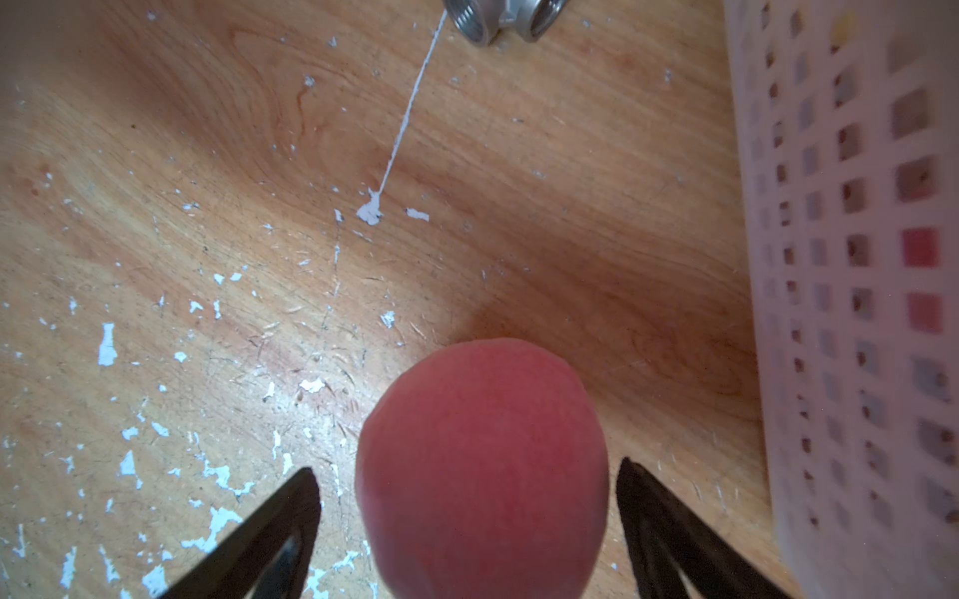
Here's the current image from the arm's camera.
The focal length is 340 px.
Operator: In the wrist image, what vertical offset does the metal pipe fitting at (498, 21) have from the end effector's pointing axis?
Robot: Up 11.7 cm
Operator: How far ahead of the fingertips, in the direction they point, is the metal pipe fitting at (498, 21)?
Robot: Approximately 9.4 cm
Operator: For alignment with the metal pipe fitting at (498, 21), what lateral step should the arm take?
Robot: Right 0.9 cm
